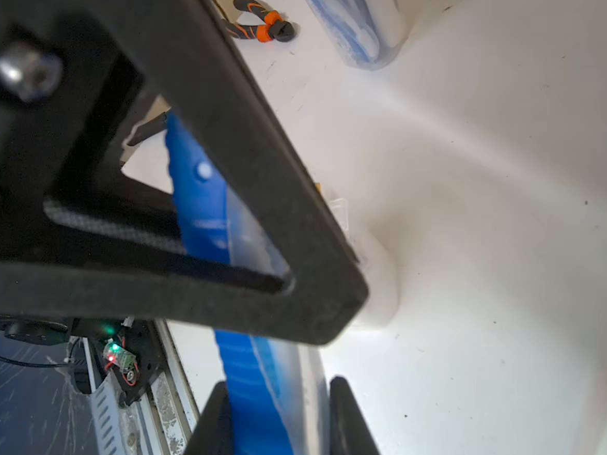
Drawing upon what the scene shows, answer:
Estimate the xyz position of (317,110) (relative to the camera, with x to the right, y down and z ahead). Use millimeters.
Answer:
(15, -119, 371)

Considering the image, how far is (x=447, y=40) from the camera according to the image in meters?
0.32

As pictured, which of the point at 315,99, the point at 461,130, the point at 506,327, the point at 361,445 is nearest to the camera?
the point at 361,445

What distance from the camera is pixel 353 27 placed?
318 millimetres

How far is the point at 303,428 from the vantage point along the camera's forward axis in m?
0.08

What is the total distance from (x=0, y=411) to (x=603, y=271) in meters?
0.70

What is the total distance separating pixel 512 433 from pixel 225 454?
20.7 centimetres

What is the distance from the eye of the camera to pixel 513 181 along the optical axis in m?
0.26

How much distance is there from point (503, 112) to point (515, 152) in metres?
0.03

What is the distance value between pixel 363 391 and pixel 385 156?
0.18 metres

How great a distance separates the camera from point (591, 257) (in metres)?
0.23

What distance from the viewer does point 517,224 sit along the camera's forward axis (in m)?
0.25

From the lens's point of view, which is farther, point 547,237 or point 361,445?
point 547,237

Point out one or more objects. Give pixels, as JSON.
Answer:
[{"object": "toothbrush", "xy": [200, 201]}]

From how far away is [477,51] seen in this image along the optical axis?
0.31m

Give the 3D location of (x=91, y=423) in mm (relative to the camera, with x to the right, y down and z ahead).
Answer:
(-240, 204, 384)

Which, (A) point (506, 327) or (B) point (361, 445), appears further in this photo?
(A) point (506, 327)

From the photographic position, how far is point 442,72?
0.32 meters
